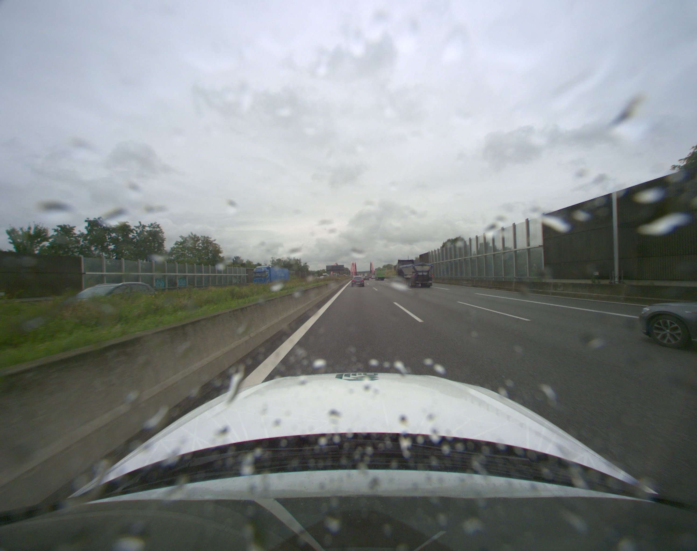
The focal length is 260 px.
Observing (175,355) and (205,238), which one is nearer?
(175,355)

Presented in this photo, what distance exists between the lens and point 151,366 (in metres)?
2.94

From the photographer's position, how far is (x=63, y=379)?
2101 mm

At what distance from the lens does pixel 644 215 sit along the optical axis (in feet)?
46.5

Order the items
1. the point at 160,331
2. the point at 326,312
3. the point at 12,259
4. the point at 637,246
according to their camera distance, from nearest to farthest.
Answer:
the point at 160,331
the point at 326,312
the point at 637,246
the point at 12,259

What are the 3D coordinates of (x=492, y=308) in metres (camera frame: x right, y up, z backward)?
(6.09, -1.48, -11.38)

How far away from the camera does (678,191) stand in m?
12.7

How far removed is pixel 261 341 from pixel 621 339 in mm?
8162

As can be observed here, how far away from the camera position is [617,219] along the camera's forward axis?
15686 millimetres

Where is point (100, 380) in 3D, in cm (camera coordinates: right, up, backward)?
(-230, -96, -237)

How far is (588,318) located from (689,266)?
30.5 ft

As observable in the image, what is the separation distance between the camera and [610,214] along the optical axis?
16.0 m

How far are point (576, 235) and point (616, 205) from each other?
10.3 feet

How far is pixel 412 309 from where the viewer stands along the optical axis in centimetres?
1113

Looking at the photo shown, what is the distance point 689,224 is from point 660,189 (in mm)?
2287

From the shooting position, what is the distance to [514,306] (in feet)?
38.6

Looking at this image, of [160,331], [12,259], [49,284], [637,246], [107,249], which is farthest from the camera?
[107,249]

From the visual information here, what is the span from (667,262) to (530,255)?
1048 centimetres

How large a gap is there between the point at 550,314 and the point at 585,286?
9869 mm

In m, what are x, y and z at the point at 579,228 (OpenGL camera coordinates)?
(15.82, 3.14, -18.23)

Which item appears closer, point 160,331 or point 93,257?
point 160,331

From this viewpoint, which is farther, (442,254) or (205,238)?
(205,238)

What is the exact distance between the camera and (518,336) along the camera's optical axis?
6.22 m
